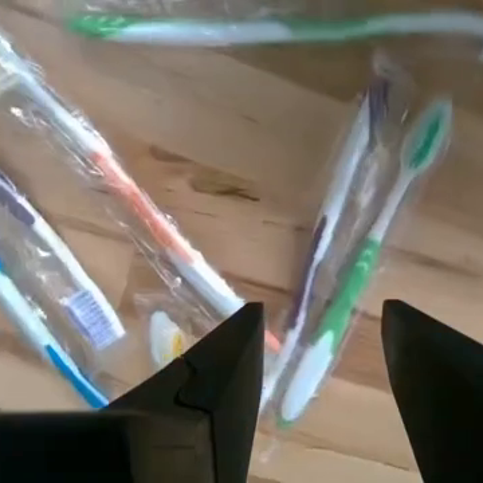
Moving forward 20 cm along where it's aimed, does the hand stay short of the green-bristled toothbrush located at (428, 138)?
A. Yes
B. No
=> B
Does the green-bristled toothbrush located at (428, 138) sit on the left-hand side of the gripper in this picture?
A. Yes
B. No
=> B
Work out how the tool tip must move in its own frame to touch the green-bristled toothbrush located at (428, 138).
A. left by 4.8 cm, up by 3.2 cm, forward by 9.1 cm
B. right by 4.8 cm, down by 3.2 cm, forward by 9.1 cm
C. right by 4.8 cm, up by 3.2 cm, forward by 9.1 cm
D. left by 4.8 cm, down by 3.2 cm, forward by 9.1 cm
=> C
